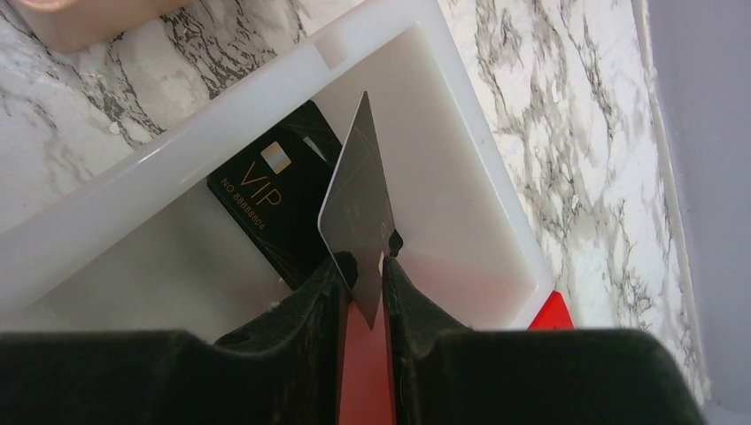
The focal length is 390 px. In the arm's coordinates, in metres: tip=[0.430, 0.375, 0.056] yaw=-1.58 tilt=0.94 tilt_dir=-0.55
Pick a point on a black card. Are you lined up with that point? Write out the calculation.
Black card: pixel (269, 185)
Going straight down, the gripper lands at: (324, 250)
Gap right in the picture ≈ -0.026 m
Gap up in the picture ≈ 0.030 m
Picture right, in the arm's axes = (cos(yaw), sin(yaw)) = (cos(-1.58), sin(-1.58)) = (-0.009, -1.000)
Picture up, in the arm's axes = (-sin(yaw), cos(yaw)) = (1.000, -0.009)
Move = gap right × picture right + gap up × picture up = -0.026 × (-0.009, -1.000) + 0.030 × (1.000, -0.009) = (0.030, 0.026) m
New position = tip + move = (0.430, 0.375) + (0.030, 0.026) = (0.460, 0.401) m
Length of the move = √(0.030² + 0.026²) = 0.040 m
Lined up (within 0.02 m)? 0.040 ≥ 0.02, so no
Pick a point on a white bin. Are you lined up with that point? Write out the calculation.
White bin: pixel (134, 258)
Going straight down, the gripper lands at: (324, 250)
Gap right in the picture ≈ -0.074 m
Gap up in the picture ≈ 0.005 m (measured in the arm's xy plane; from this camera angle, the point appears below the landing spot)
Picture right, in the arm's axes = (cos(yaw), sin(yaw)) = (cos(-1.58), sin(-1.58)) = (-0.009, -1.000)
Picture up, in the arm's axes = (-sin(yaw), cos(yaw)) = (1.000, -0.009)
Move = gap right × picture right + gap up × picture up = -0.074 × (-0.009, -1.000) + 0.005 × (1.000, -0.009) = (0.006, 0.074) m
New position = tip + move = (0.430, 0.375) + (0.006, 0.074) = (0.436, 0.449) m
Length of the move = √(0.006² + 0.074²) = 0.074 m
Lined up (within 0.02 m)? 0.074 ≥ 0.02, so no
